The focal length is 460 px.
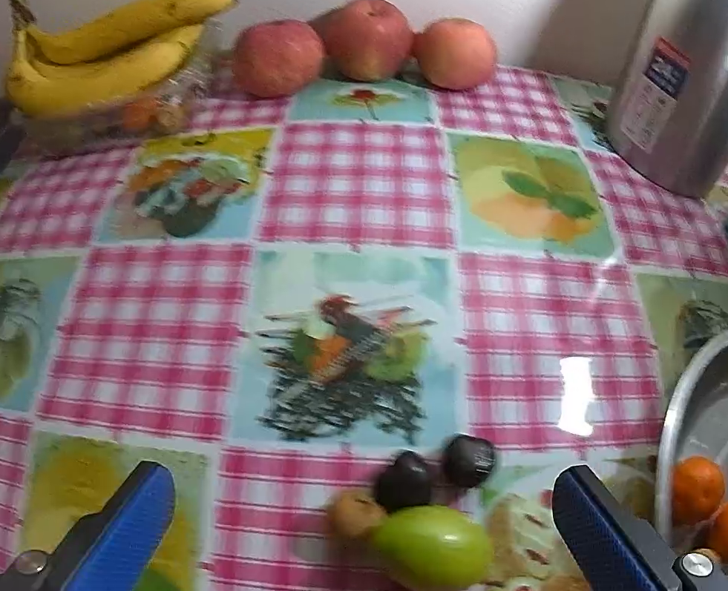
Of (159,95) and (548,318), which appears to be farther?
(159,95)

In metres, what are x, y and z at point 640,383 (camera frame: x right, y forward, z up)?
(0.160, 0.225, -0.048)

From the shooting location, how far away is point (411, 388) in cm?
22.4

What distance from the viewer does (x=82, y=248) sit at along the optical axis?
0.270m

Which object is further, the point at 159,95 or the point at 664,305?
the point at 159,95

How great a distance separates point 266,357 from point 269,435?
4.2 centimetres

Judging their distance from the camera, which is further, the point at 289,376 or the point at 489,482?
the point at 289,376

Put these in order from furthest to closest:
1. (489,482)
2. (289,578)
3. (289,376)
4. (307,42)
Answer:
(307,42), (289,376), (489,482), (289,578)

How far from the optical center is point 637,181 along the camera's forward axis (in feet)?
1.039

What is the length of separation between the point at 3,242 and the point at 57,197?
5.8 cm

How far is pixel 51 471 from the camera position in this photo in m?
0.192

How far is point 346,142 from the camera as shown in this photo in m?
0.319

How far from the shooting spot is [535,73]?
1.297 ft

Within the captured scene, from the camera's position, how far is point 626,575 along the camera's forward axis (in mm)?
65

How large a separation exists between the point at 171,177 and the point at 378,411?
22.0cm

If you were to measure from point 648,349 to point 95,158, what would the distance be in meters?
0.432

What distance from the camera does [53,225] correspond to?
281mm

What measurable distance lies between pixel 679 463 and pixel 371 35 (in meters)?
0.369

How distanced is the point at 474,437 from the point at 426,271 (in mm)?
104

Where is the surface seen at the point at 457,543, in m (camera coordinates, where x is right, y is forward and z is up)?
(0.035, 0.150, -0.092)

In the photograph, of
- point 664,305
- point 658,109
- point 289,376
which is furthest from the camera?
point 658,109

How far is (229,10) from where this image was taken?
35.8 cm

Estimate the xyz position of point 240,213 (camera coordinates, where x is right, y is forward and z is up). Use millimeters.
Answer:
(-79, 283, 54)
